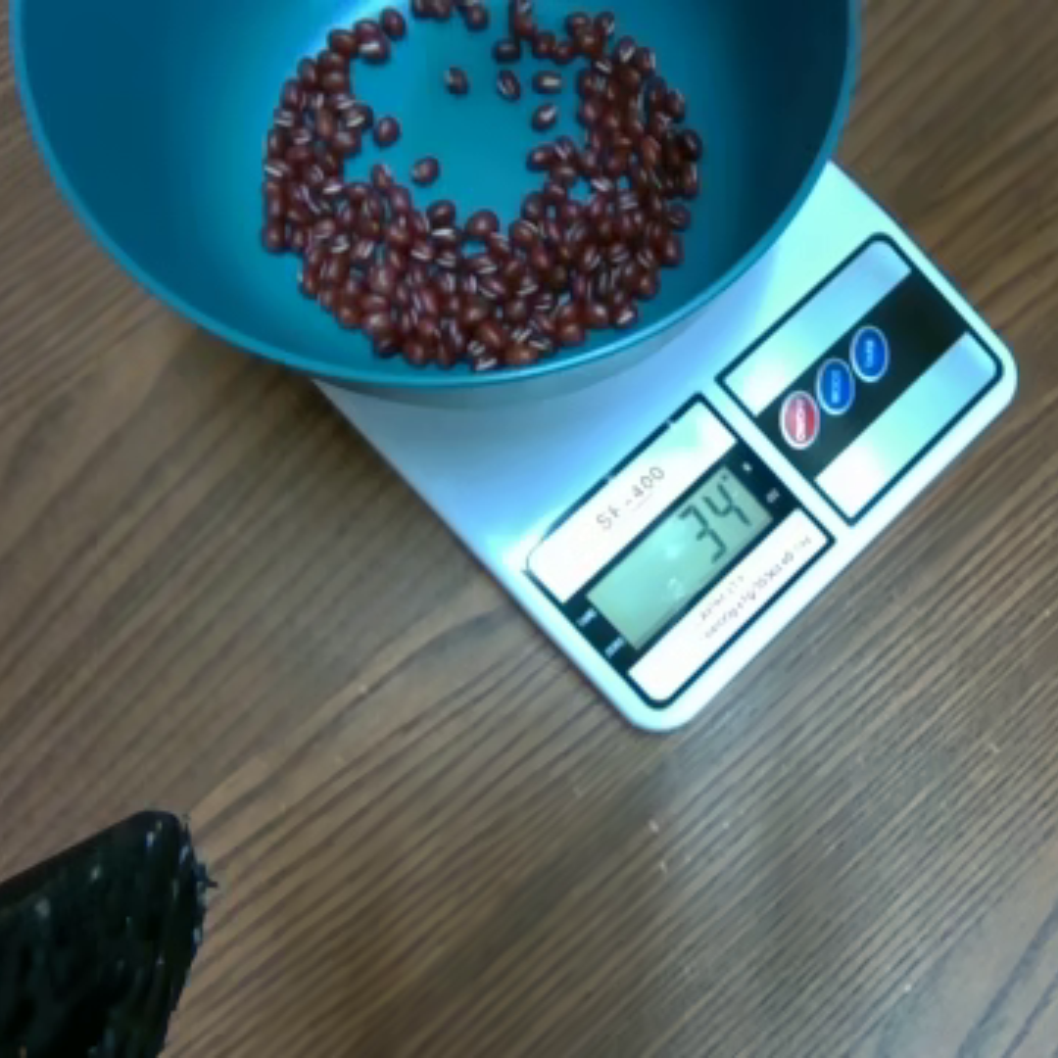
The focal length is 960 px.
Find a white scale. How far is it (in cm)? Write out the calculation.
Location: (665, 498)
Edge pixels: (491, 569), (880, 210)
Apparent size = sqrt((880 - 491)**2 + (569 - 210)**2) = 529 px
True size ~ 15.1 cm
Depth = focal length * true size / apparent size = 960 * 15.1 / 529 = 27.4 cm
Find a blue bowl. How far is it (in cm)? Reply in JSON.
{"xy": [154, 74], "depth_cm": 21.6}
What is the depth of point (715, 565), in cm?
25.7
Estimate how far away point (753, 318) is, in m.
0.266
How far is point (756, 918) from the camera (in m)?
0.256
